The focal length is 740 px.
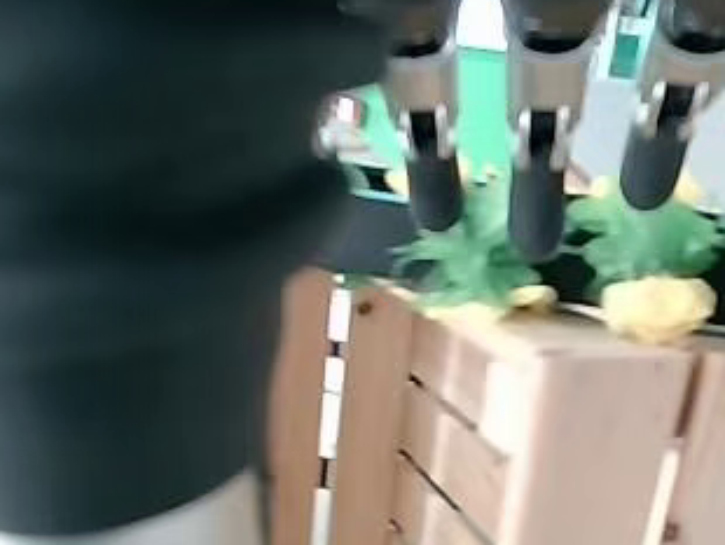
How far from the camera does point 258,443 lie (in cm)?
7.1

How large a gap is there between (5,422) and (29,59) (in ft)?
0.089

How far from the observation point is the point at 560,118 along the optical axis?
0.531 feet

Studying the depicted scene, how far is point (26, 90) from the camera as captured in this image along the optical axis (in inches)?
2.04

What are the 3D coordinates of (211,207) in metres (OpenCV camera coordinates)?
(-0.011, -0.005, 0.059)

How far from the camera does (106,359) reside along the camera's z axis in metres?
0.059

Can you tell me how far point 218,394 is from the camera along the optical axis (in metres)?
0.065

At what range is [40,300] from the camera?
2.20 inches

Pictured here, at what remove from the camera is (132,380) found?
0.060 m

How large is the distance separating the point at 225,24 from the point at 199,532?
0.043m

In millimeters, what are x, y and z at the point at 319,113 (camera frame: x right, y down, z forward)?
(-3, -13, 64)

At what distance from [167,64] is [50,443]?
3.1 cm

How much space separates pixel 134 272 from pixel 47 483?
2.0 cm

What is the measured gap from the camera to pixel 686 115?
0.514ft

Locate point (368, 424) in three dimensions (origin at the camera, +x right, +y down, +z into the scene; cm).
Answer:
(0.5, 13.3, 63.7)

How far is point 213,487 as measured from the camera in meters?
0.067
